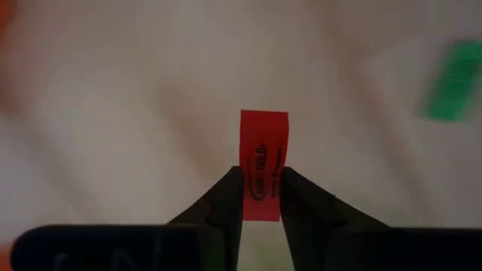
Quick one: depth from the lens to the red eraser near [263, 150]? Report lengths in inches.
3.8
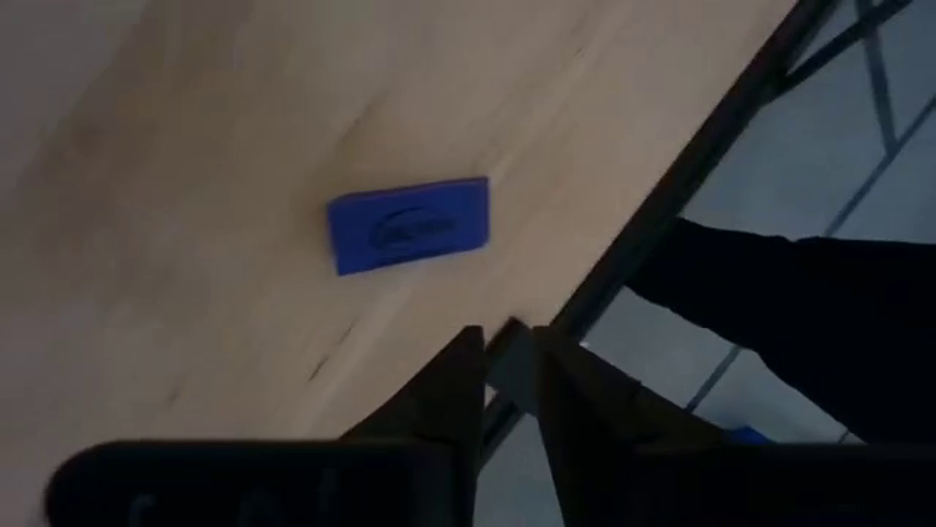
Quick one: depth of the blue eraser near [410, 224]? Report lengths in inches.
5.3
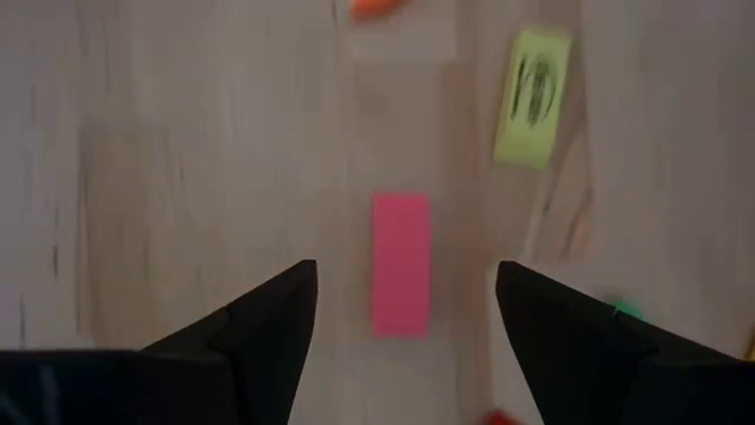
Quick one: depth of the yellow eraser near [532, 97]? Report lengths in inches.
5.6
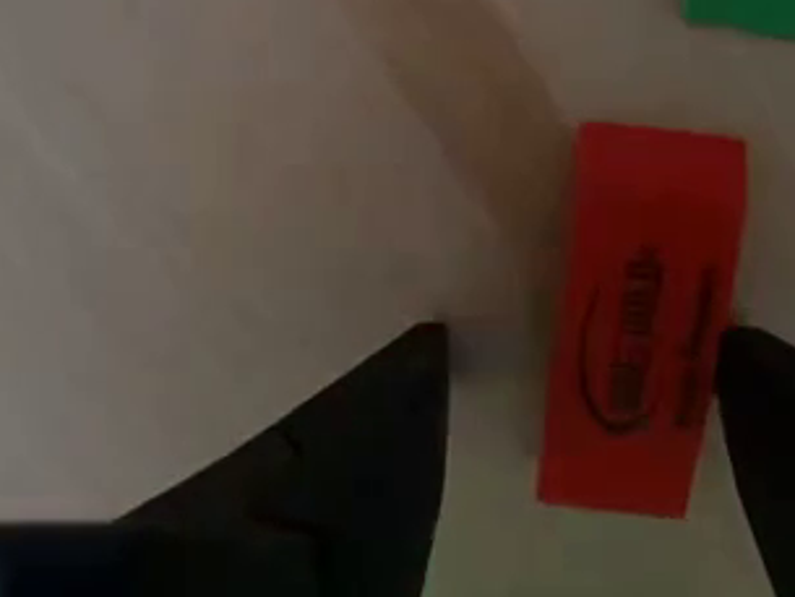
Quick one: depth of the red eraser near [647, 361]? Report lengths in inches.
3.9
